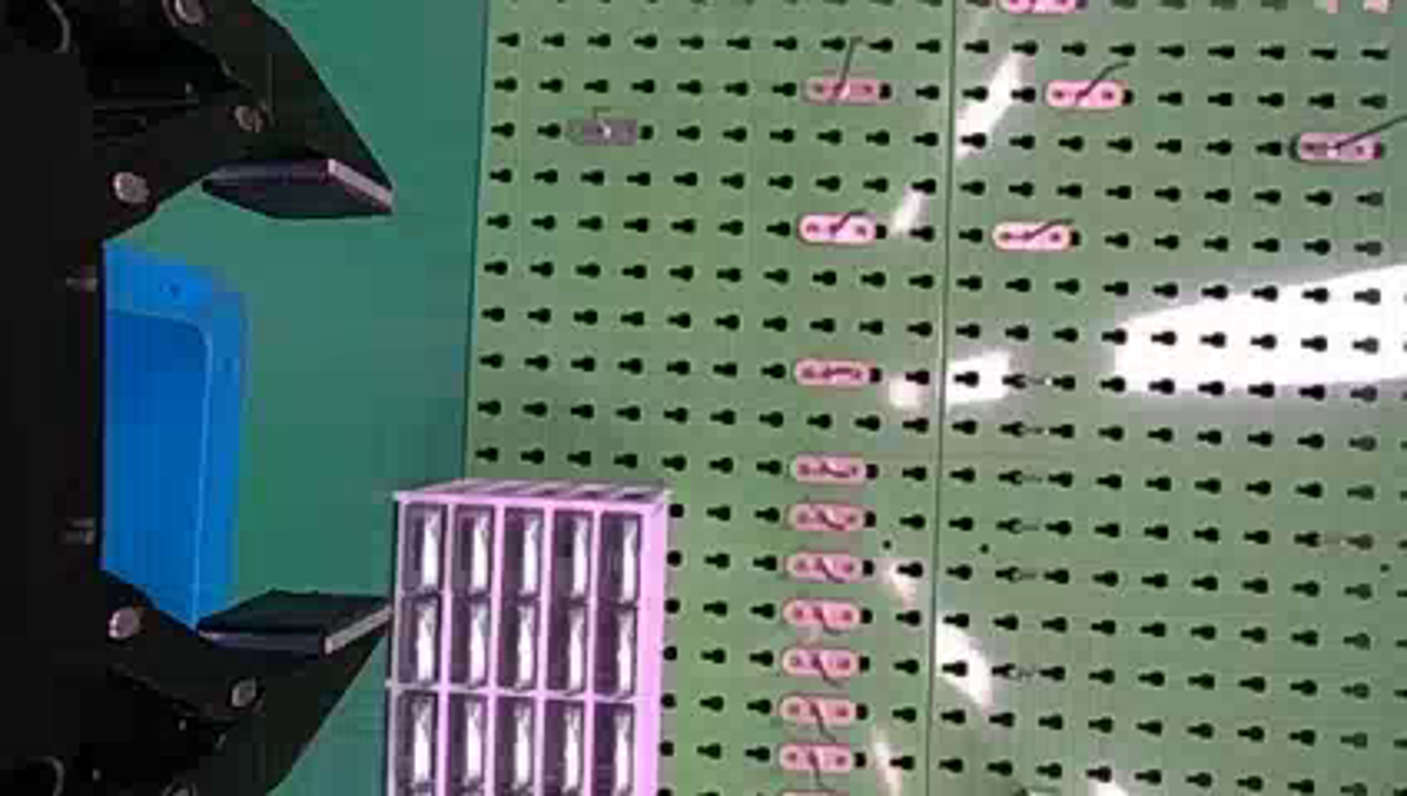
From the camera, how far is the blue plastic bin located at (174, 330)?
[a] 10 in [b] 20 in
a
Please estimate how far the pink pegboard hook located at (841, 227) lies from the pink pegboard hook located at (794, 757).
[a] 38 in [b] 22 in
b
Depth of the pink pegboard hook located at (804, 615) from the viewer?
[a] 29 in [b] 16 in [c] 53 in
a
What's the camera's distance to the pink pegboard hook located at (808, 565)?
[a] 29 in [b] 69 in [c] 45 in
a
